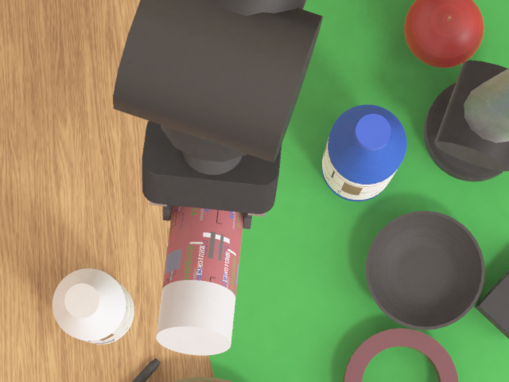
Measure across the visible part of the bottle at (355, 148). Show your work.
Real size ≈ 6.7 cm
Edge pixels: (330, 133), (394, 172)
Apparent size = sqrt((394 - 330)^2 + (172 - 133)^2) = 75 px
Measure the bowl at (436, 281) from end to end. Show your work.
Real size ≈ 11.3 cm
Edge pixels: (383, 228), (467, 312)
Apparent size = sqrt((467 - 383)^2 + (312 - 228)^2) = 119 px
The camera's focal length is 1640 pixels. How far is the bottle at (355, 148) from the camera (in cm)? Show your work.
Distance = focal length * real size / apparent size = 1640 * 6.7 / 75 = 146.5 cm
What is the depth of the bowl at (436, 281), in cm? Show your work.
Distance = focal length * real size / apparent size = 1640 * 11.3 / 119 = 155.7 cm
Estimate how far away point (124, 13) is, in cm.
163.6
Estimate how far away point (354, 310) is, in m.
1.60
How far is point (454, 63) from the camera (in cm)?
158.3
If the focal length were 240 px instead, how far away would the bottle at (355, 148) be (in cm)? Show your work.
Distance = focal length * real size / apparent size = 240 * 6.7 / 75 = 21.4 cm
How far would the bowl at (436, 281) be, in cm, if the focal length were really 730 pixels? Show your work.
Distance = focal length * real size / apparent size = 730 * 11.3 / 119 = 69.3 cm
